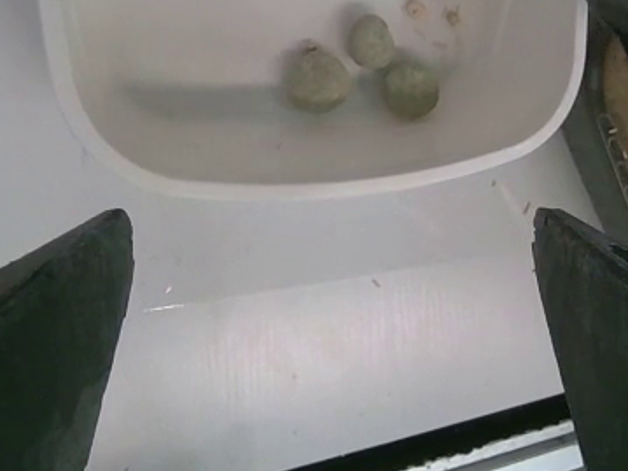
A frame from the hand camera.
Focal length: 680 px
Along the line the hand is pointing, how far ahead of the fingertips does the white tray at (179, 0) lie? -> 20.5 centimeters
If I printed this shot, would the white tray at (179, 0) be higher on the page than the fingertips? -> yes
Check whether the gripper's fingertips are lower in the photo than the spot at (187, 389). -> no
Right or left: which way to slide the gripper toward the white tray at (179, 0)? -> left
